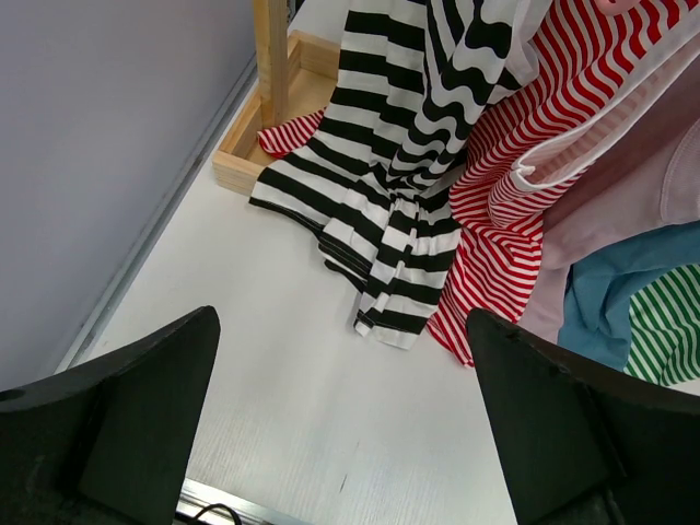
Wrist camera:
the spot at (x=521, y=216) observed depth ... 14.3 in
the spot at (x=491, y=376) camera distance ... 5.1 in
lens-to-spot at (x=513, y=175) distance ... 10.5 in
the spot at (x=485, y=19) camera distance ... 9.6 in
